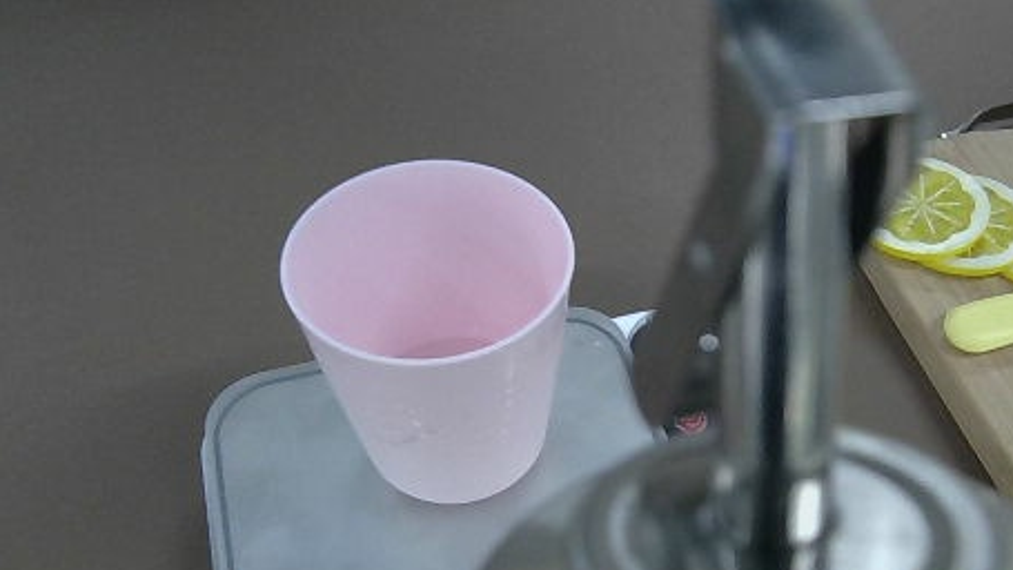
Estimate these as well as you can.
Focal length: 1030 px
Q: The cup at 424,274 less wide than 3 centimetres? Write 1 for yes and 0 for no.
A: 0
